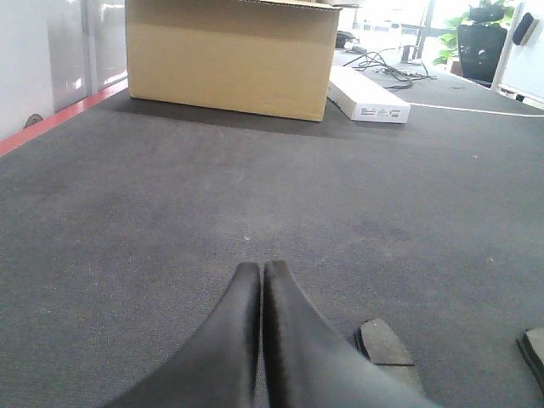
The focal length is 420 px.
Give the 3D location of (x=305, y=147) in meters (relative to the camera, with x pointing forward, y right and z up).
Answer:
(0.797, 0.087, 0.073)

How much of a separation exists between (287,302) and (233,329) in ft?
0.053

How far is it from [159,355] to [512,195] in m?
0.607

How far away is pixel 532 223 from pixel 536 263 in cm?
12.2

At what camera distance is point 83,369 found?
0.298 m

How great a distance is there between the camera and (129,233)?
1.514ft

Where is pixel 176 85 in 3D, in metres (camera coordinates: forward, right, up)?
(0.963, -0.191, 0.229)

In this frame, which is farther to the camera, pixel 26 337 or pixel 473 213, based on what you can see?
pixel 473 213

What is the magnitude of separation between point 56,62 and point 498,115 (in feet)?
3.846

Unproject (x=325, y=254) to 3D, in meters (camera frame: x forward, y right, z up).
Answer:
(0.457, 0.071, -0.075)

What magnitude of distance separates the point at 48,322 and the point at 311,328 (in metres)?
0.316

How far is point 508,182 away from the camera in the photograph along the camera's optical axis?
0.730 metres

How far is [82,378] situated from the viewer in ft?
0.956

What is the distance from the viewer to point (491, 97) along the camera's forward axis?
1515 mm

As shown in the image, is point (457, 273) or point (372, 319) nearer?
point (372, 319)

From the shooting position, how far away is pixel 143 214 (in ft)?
1.643

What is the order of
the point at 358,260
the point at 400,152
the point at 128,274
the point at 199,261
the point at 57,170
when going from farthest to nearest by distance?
the point at 400,152 → the point at 57,170 → the point at 358,260 → the point at 199,261 → the point at 128,274

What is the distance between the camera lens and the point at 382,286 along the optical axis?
0.414 metres

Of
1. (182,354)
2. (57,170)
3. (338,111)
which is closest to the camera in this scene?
(182,354)

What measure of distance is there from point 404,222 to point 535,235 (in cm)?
17.2

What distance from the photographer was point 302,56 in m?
0.909

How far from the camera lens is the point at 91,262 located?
0.409m

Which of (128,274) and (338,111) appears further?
(338,111)
